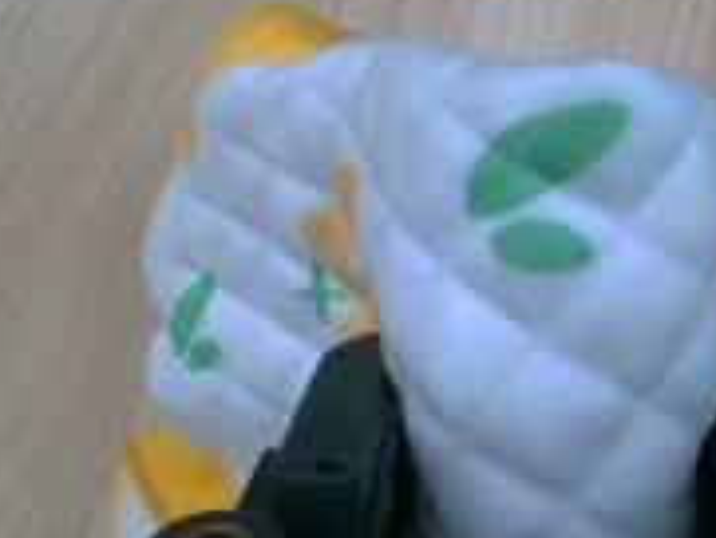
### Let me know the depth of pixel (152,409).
The camera depth at pixel (152,409) is 18.0 centimeters.

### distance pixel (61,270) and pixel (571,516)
The estimated distance from pixel (571,516) to pixel (61,270) is 14.5 centimeters.

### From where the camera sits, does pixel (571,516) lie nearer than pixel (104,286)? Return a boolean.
True

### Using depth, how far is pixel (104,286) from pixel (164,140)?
Pixel (104,286) and pixel (164,140) sit about 3.5 centimeters from each other.

